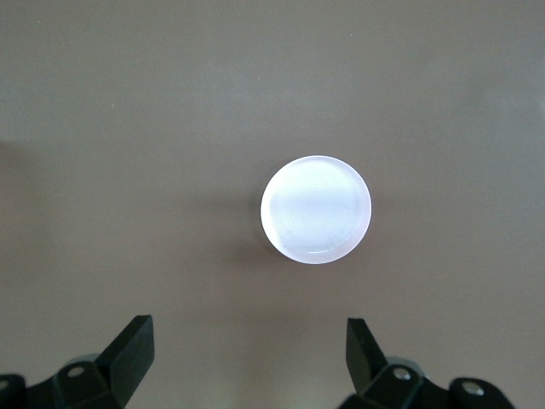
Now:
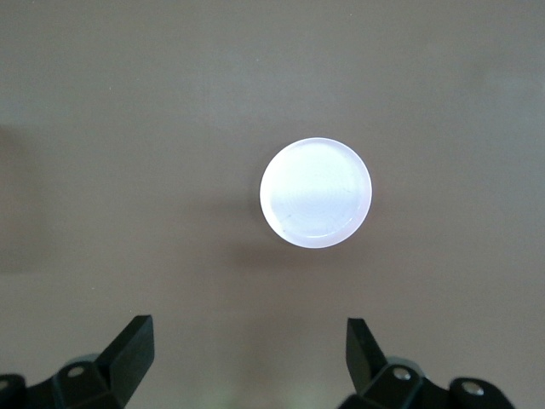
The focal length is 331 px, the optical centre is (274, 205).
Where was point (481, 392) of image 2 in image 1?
on the gripper
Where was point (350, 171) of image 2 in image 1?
[350, 188]
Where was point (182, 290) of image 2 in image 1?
[183, 305]
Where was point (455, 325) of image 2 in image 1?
[453, 340]
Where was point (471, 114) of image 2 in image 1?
[469, 132]
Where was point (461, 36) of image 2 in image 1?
[459, 56]
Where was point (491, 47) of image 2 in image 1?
[489, 67]
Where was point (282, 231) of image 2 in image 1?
[282, 246]
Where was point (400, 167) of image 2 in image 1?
[399, 184]
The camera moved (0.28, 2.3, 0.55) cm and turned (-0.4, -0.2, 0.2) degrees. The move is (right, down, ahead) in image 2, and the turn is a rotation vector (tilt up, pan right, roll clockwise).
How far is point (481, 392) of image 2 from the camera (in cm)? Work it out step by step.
Match in image 1: it moves with the camera, so can't triangulate
Depth ≈ 9.3 cm
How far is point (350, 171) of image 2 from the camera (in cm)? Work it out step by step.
Match in image 1: (350, 188)
Lens distortion: small
Corrected for the turn = (350, 188) rotated by (0.4, 0.2, -0.2) degrees = (351, 185)
Parallax in y = 185 − 171 = 14 px
Pixels from centre = 185 − 205 = -20 px
Depth = (focal length × move down − pixels from centre × move ahead) / parallax = (331 × 2.3 − (-20) × 0.55) / 14 = (761.3 − (-11)) / 14 = 772.3 / 14 = 55.2 cm
